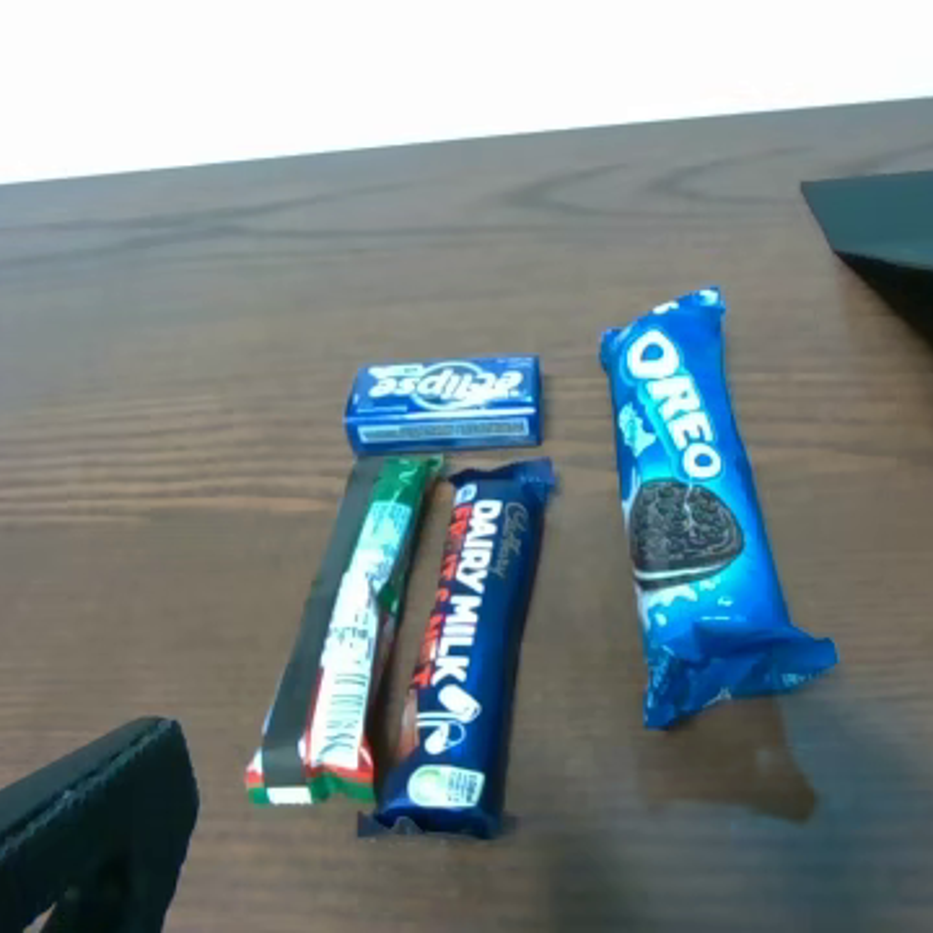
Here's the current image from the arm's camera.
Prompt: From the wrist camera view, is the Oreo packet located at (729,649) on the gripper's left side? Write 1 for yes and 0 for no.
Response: 0

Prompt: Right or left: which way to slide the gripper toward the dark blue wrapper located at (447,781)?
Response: Left

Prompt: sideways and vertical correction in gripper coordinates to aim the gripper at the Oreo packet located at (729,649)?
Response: Right 43 millimetres / down 73 millimetres

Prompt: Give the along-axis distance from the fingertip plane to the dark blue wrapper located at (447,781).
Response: Approximately 95 millimetres

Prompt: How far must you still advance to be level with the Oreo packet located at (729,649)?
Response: Approximately 114 millimetres

